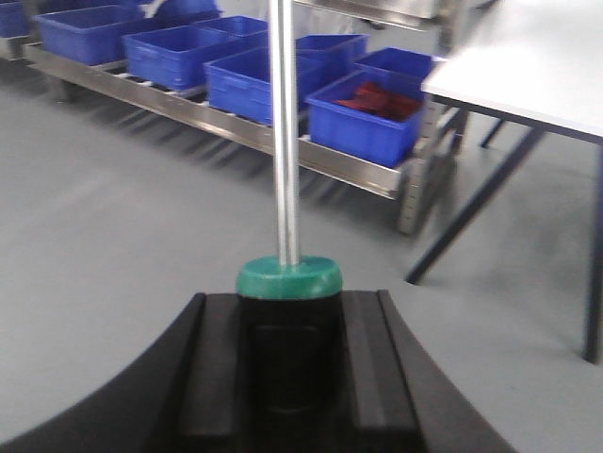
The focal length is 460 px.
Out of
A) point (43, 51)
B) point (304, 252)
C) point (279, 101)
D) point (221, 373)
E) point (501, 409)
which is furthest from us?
point (43, 51)

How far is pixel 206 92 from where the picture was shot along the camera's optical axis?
6.347 feet

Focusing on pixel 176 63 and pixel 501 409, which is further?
pixel 176 63

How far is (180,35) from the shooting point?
2191 millimetres

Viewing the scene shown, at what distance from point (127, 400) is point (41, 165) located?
2.281 m

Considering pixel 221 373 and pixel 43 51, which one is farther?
pixel 43 51

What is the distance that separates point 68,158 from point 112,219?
1.700 ft

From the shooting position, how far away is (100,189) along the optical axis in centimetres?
195.9

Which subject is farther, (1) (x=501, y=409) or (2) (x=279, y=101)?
(1) (x=501, y=409)

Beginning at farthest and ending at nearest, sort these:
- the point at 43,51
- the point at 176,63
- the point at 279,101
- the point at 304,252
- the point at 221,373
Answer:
the point at 43,51, the point at 176,63, the point at 304,252, the point at 279,101, the point at 221,373

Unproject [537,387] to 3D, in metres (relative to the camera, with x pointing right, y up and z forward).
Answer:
(0.685, -0.503, 1.307)

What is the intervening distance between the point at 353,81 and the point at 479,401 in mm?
1154

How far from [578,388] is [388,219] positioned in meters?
0.814

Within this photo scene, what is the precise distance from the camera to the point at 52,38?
6.761 feet

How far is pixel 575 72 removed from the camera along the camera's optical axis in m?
1.170

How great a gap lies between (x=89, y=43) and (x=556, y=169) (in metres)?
2.112

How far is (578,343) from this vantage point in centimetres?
141.6

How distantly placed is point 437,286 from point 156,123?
62.74 inches

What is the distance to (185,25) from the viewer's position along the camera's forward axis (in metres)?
2.207

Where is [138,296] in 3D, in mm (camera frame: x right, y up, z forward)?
(-501, -296, 1532)

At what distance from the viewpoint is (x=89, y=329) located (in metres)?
1.434

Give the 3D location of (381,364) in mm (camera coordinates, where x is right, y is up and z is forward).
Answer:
(17, -29, 86)

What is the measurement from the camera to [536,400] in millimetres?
1277
